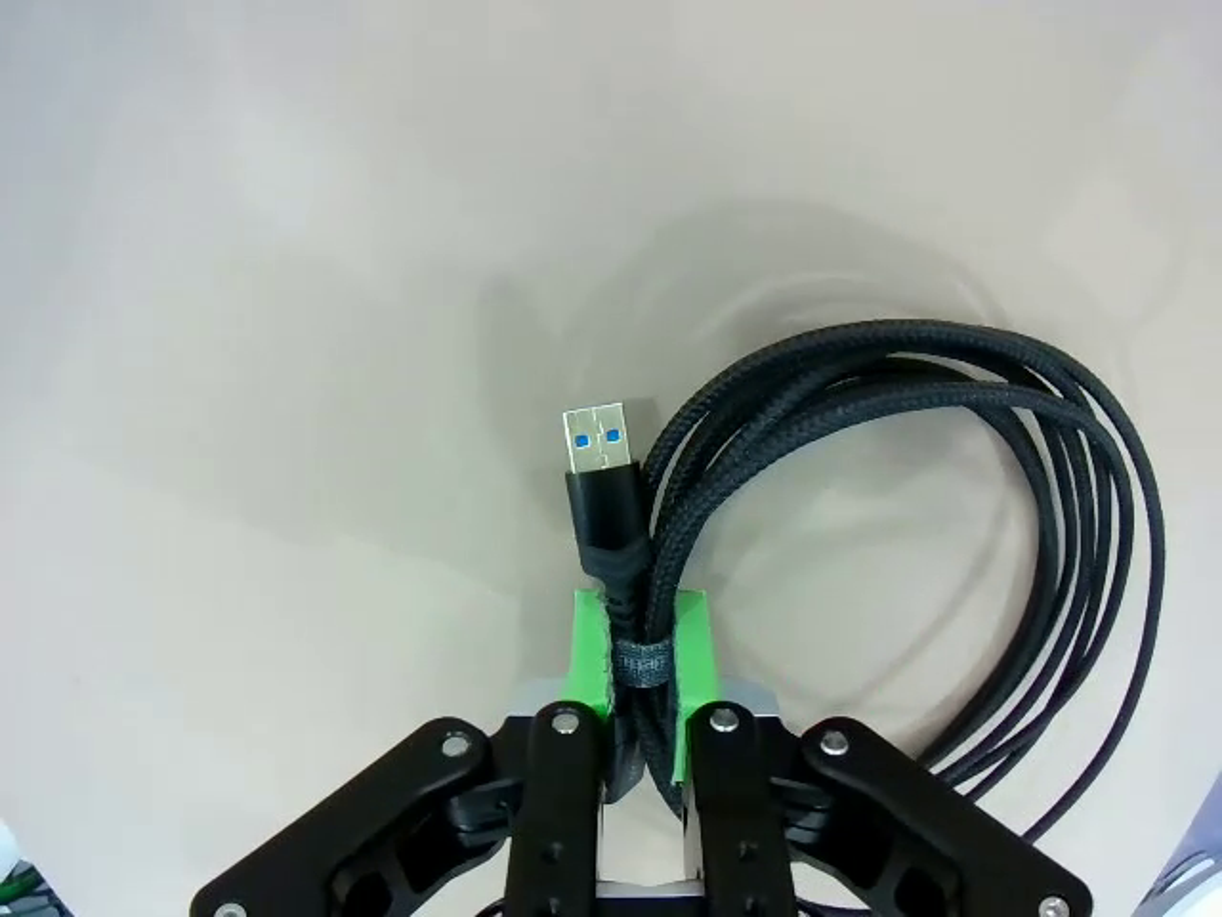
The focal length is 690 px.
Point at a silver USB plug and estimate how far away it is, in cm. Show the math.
Pixel: (602, 444)
Edge pixels: (592, 408), (601, 469)
Size in the image = sqrt((601 - 592)**2 + (469 - 408)**2) = 62 px
Real size ~ 1.1 cm
Distance = focal length * real size / size in the image = 690 * 1.1 / 62 = 12.2 cm
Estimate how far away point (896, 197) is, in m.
0.134
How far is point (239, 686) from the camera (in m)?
0.167
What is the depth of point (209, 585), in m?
0.156
